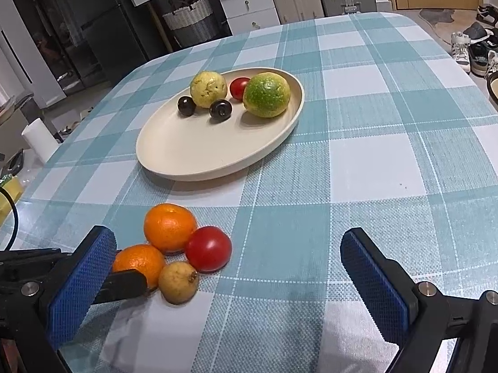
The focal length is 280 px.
(1) Work out whether the cream plate or the yellow fruit at (179,278) is the more distant one.
Solution: cream plate
(2) In the real world, how wide is the red tomato at (209,247), in centimetres? Just the number.
Solution: 3.0
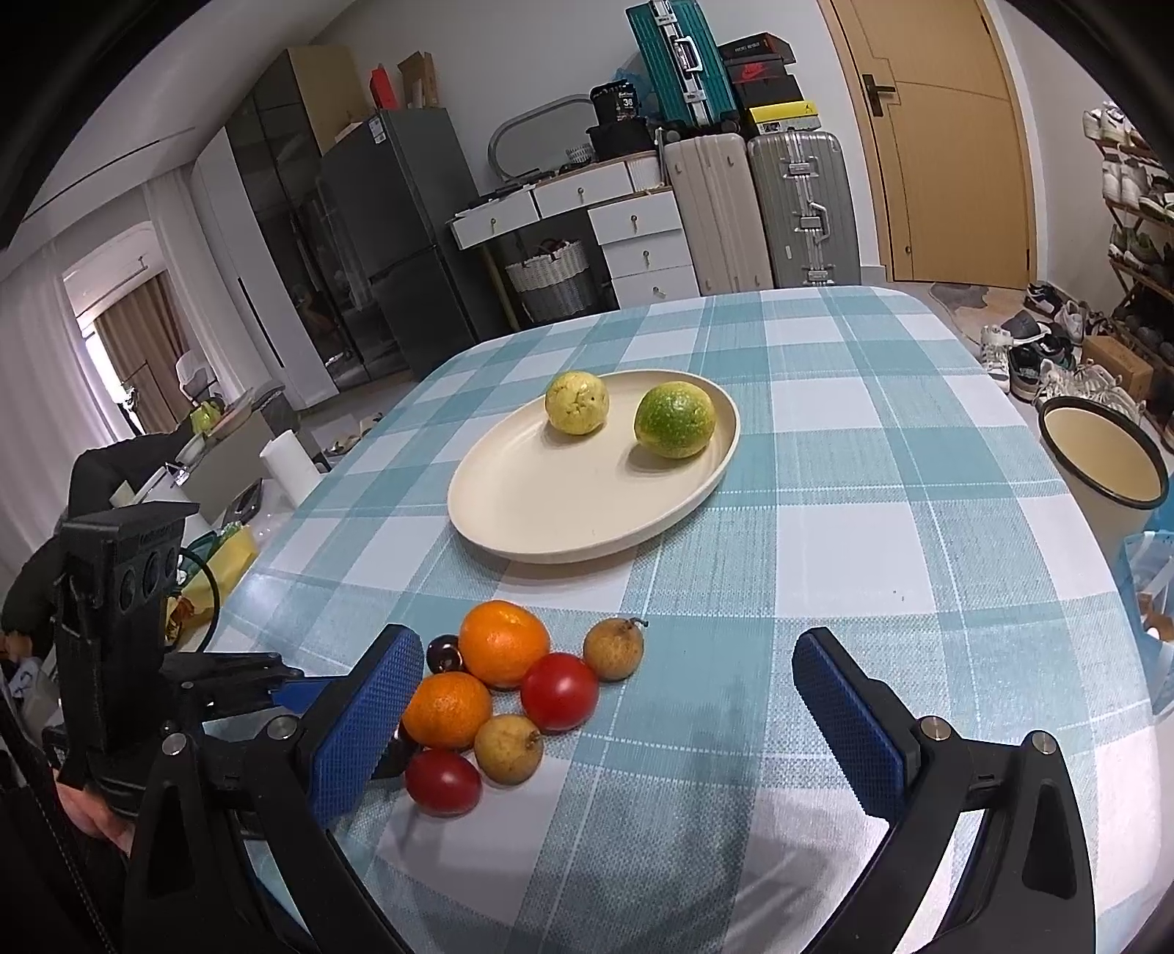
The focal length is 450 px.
(3) Work out whether the red tomato at (560,687) or the plate at (532,494) is the more distant one.
Solution: plate
(4) In the real world, how wide is the green fruit at (674,415), in centimetres? Just the number.
Solution: 4.6
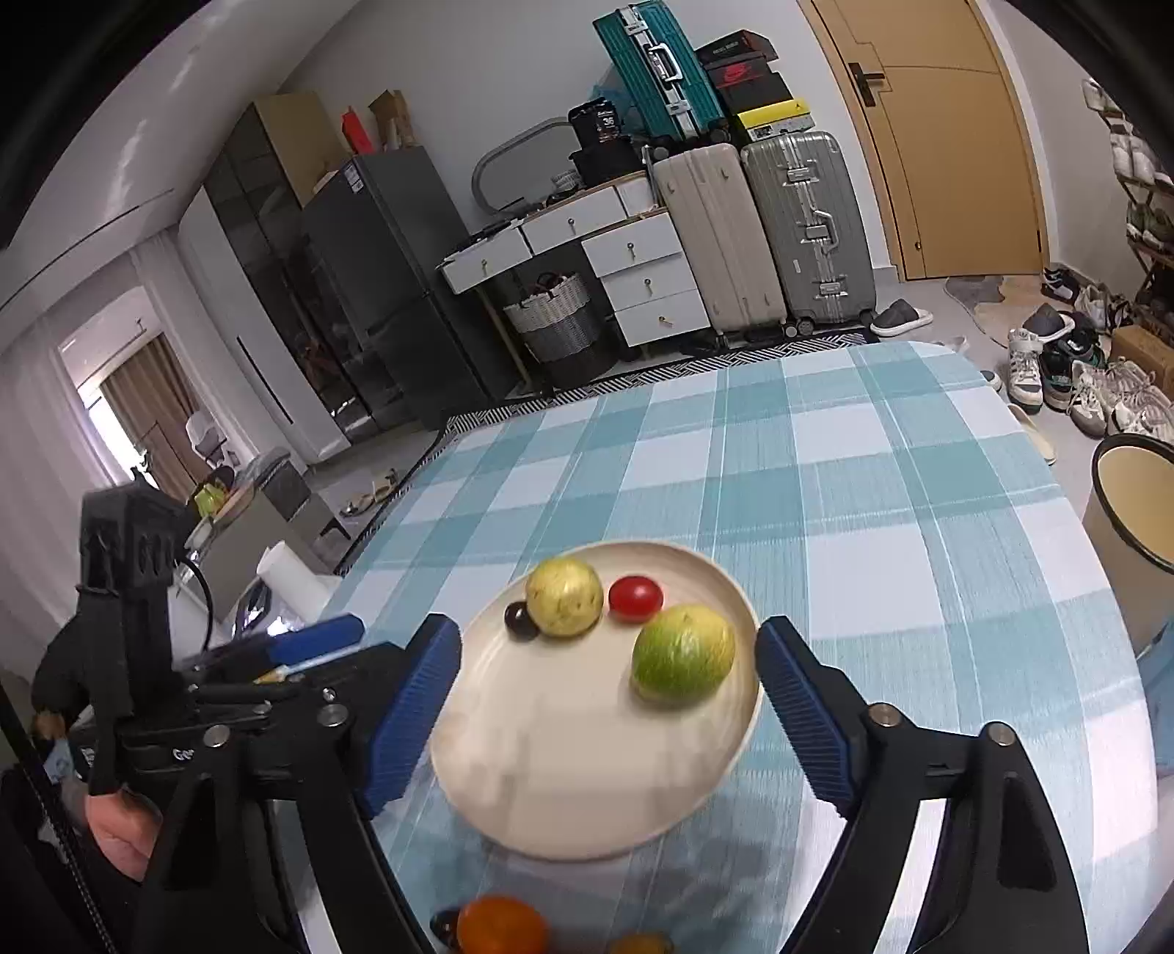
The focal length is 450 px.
(5) In the real world, how wide is the small red tomato, in centimetres? Just the number.
Solution: 3.2
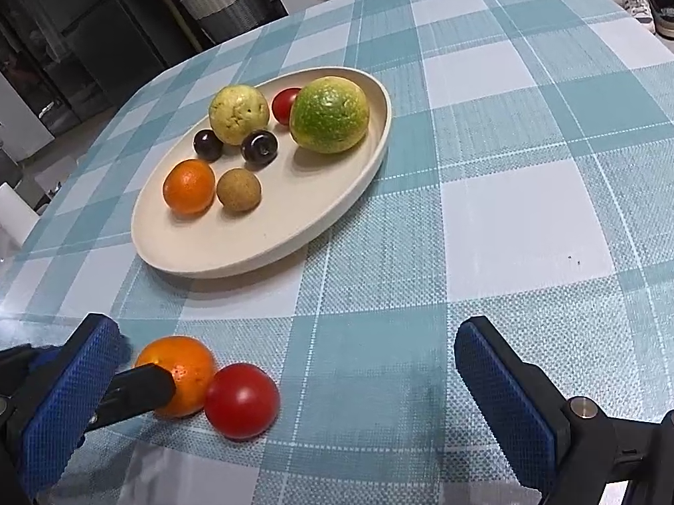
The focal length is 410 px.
(6) In the real world, how wide is the brown round fruit at (237,188), in centimetres? Just the number.
Solution: 2.8
